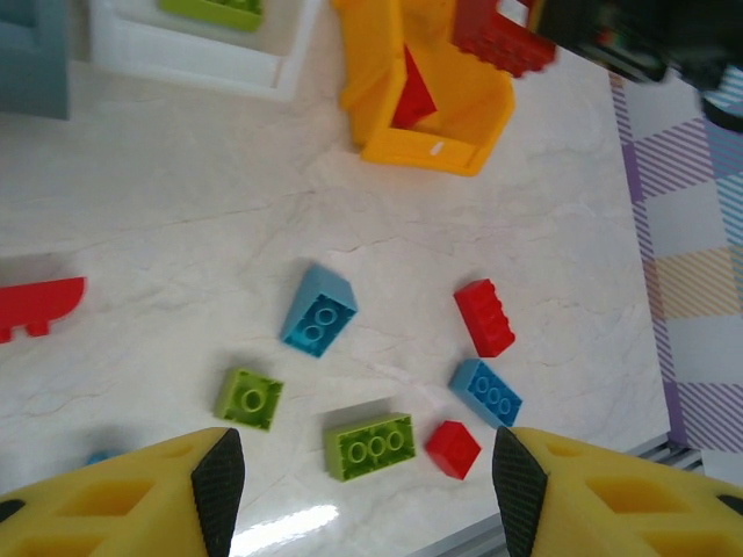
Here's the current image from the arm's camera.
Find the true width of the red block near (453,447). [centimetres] Approx. 3.7 cm
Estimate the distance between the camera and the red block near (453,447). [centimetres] Approx. 35.2 cm
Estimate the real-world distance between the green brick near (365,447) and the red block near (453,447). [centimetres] Approx. 8.1 cm
